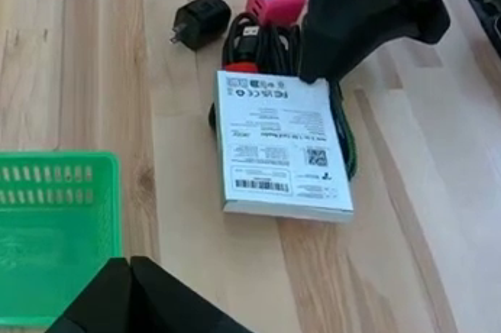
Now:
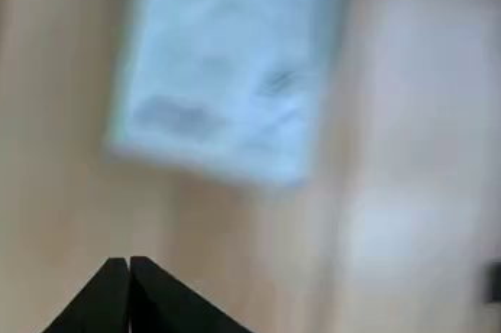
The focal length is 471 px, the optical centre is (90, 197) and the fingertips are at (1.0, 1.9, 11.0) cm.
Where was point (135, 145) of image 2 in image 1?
[240, 204]
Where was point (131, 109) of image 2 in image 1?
[231, 185]
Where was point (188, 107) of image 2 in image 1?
[266, 178]
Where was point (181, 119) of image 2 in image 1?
[263, 185]
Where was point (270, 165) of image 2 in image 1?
[330, 205]
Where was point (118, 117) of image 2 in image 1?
[223, 192]
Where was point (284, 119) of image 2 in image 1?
[327, 178]
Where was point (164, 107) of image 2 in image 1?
[251, 179]
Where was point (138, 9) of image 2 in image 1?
[220, 132]
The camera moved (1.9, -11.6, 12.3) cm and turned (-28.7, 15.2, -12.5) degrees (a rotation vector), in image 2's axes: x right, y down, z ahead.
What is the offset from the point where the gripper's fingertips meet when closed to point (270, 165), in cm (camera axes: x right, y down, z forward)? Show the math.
In image 1: (330, 205)
Lens distortion: small
With the camera's turn undone = (330, 205) rotated by (28.7, -15.2, 12.5) degrees = (221, 4)
Shift in y = 4 - 165 = -161 px
Pixels from centre = 4 - 197 = -193 px
Depth = (focal length * move down - pixels from centre * move ahead) / shift = (471 * (-11.6) - (-193) * 12.3) / (-161) = (-5463.6 - (-2373.9)) / (-161) = -3089.7 / (-161) = 19.2 cm
Right of the camera = (x - centre x) * depth / focal length = (270 - 90) * 19.2 / 471 = 7.3 cm
Down from the camera = (y - centre y) * depth / focal length = (165 - 197) * 19.2 / 471 = -1.3 cm
From the fingertips = (right, down, depth) - fingertips = (7.3, -1.3, 19.2) - (1.0, 1.9, 11.0) = (6.3, -3.2, 8.2) cm
Between the fingers? no
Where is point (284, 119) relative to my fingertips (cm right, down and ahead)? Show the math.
In image 1: (327, 178)
Lens distortion: small
With the camera's turn undone = (327, 178) rotated by (28.7, -15.2, 12.5) degrees = (229, -26)
Shift in y = -26 - 119 = -145 px
Pixels from centre = -26 - 197 = -223 px
Depth = (focal length * move down - pixels from centre * move ahead) / shift = (471 * (-11.6) - (-223) * 12.3) / (-145) = (-5463.6 - (-2742.9)) / (-145) = -2720.7 / (-145) = 18.8 cm
Right of the camera = (x - centre x) * depth / focal length = (284 - 90) * 18.8 / 471 = 7.7 cm
Down from the camera = (y - centre y) * depth / focal length = (119 - 197) * 18.8 / 471 = -3.1 cm
From the fingertips = (right, down, depth) - fingertips = (7.7, -3.1, 18.8) - (1.0, 1.9, 11.0) = (6.7, -5.0, 7.8) cm
Between the fingers? no
